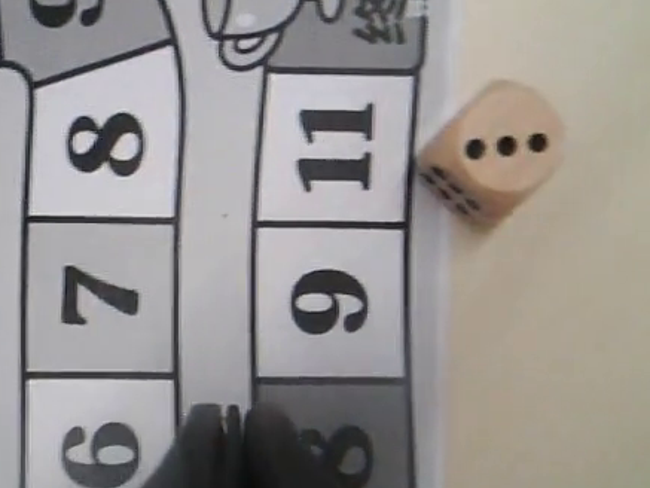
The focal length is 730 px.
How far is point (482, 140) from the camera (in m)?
0.19
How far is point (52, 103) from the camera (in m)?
0.22
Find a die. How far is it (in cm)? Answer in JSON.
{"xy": [497, 151], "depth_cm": 18.6}
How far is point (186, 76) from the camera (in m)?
0.22
